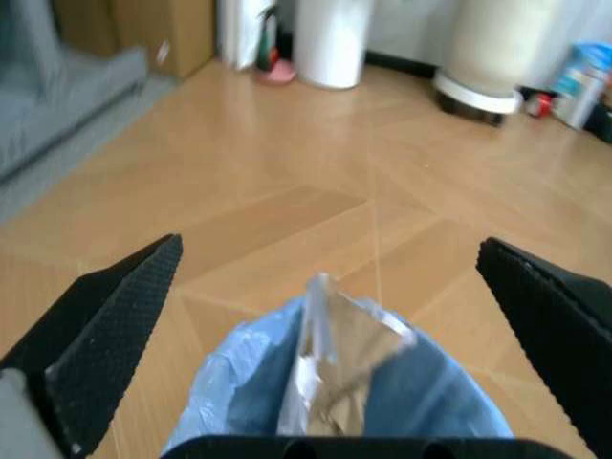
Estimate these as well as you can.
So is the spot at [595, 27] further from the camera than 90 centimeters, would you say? Yes.
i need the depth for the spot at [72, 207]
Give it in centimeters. 73.2 centimeters.
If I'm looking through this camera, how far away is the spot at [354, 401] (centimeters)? 27.3 centimeters.
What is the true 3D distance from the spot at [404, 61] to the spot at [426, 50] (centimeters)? 13.7 centimeters.
